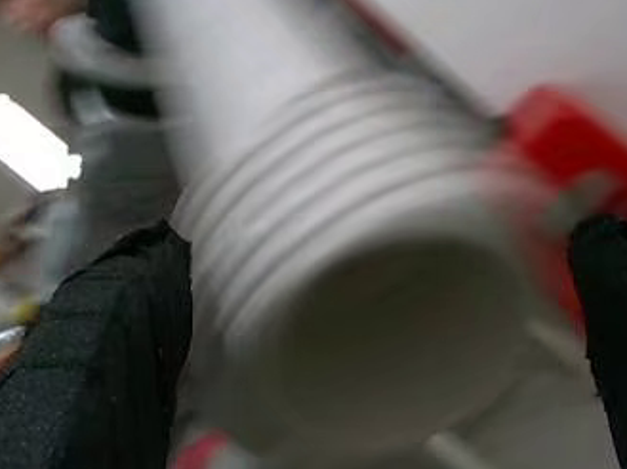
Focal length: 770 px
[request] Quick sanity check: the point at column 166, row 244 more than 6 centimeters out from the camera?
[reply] yep
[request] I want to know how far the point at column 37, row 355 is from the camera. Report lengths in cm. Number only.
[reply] 7.2
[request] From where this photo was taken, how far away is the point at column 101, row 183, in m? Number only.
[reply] 0.391
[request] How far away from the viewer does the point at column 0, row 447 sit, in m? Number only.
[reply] 0.063
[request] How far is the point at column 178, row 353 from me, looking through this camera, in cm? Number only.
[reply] 10.1
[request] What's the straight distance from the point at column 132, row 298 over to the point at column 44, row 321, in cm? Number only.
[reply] 1.0
